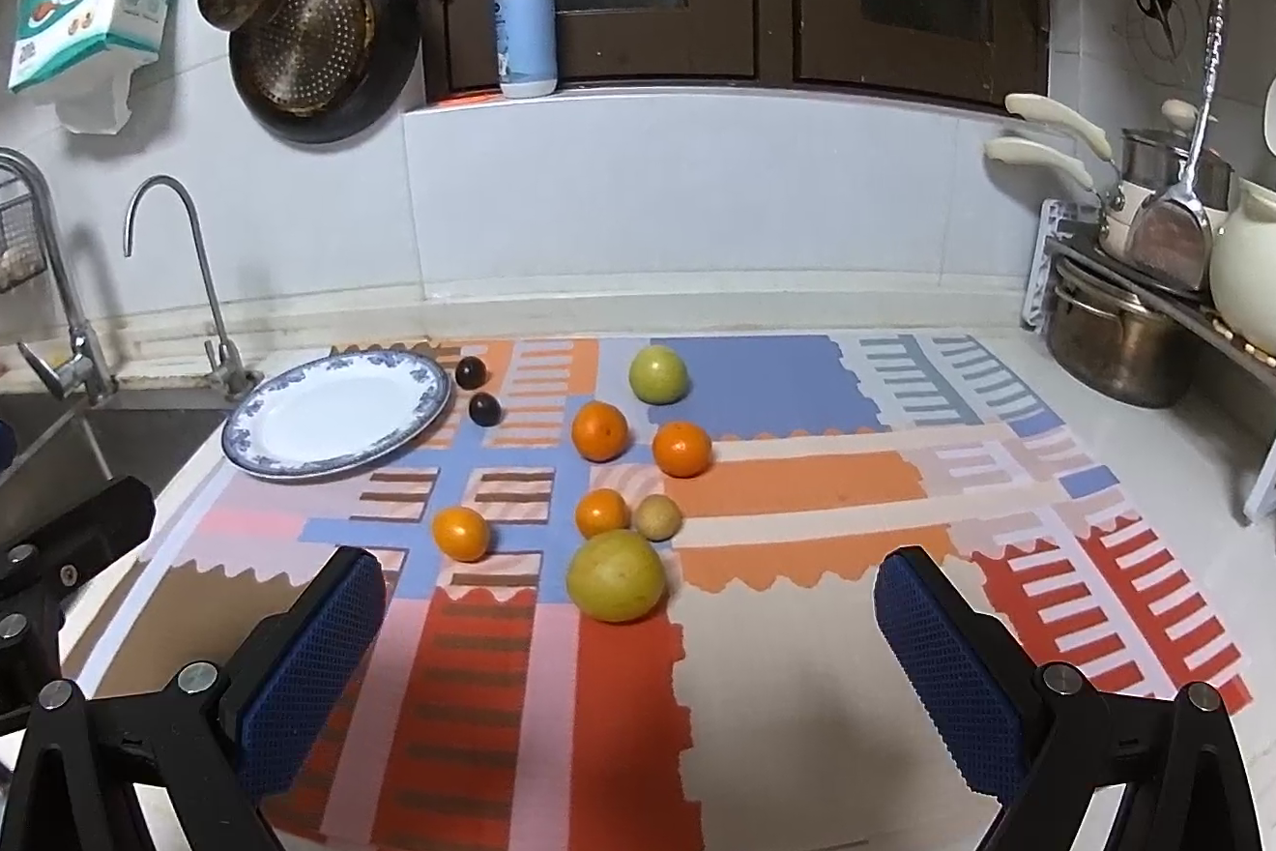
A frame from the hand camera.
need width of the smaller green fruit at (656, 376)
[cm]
4.8
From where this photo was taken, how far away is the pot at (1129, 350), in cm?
44.1
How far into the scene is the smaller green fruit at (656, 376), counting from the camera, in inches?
18.9
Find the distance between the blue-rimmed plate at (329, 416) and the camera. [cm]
48.2
